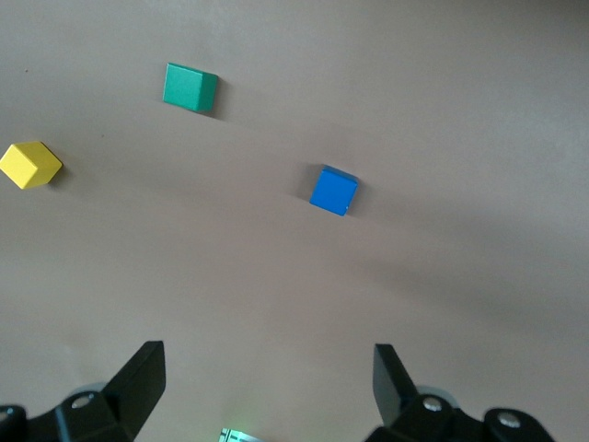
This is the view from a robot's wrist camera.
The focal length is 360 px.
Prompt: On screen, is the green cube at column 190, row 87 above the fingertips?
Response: Yes.

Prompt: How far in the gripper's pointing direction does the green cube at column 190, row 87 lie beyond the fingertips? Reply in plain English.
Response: Roughly 0.31 metres ahead of the tips.

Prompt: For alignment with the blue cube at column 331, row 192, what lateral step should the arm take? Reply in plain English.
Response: Probably 0.06 metres to the right.

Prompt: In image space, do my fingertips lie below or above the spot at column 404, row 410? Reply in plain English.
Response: In the photo, the fingertips are above the spot at column 404, row 410.

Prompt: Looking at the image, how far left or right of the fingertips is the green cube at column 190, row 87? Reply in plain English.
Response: 0.12 metres to the left or so.

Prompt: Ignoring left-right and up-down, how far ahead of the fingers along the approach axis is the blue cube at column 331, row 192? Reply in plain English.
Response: Approximately 0.31 metres.

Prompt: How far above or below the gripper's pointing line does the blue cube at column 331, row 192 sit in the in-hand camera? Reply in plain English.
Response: The blue cube at column 331, row 192 is 0.06 metres up.

